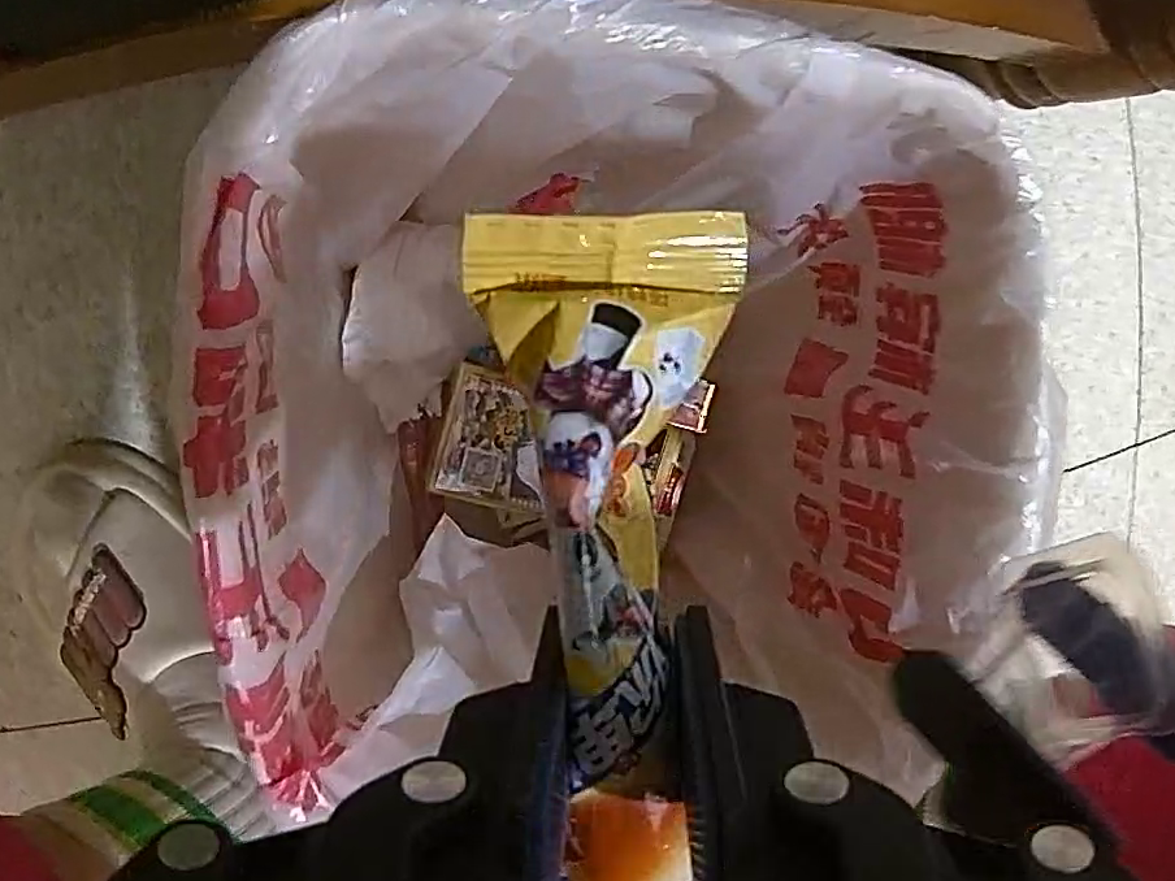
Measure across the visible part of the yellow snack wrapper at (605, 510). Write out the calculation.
Real size ≈ 7.6 cm
Edges: (605, 218), (605, 786)
Apparent size = 786 - 218 = 568 px
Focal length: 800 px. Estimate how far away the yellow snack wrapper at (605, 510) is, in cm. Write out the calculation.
Distance = focal length * real size / apparent size = 800 * 7.6 / 568 = 10.7 cm
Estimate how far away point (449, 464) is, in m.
0.34
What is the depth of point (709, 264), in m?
0.11
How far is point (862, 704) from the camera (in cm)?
25.8
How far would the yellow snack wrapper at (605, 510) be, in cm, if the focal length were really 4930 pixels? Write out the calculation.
Distance = focal length * real size / apparent size = 4930 * 7.6 / 568 = 66.0 cm
